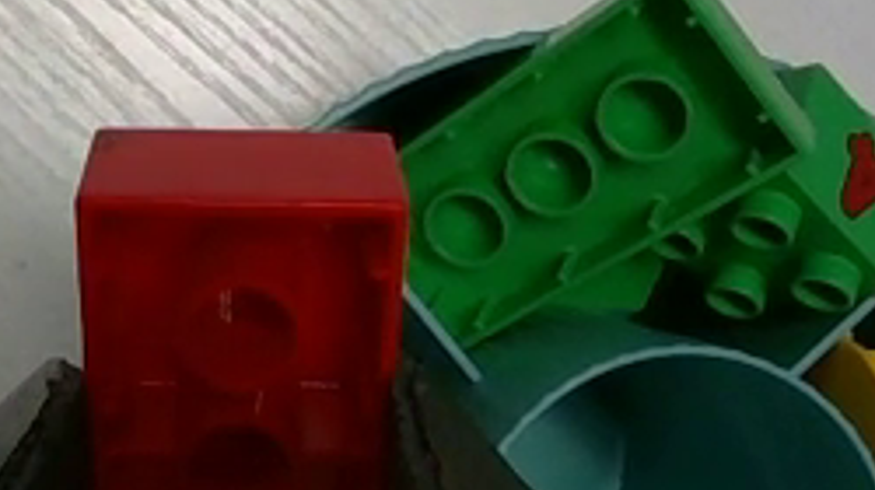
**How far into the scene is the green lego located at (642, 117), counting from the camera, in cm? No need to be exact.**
19 cm from the camera.

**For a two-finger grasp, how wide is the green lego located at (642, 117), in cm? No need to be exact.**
Roughly 3 cm.

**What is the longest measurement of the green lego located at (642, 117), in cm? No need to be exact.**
My estimate is 6 cm.

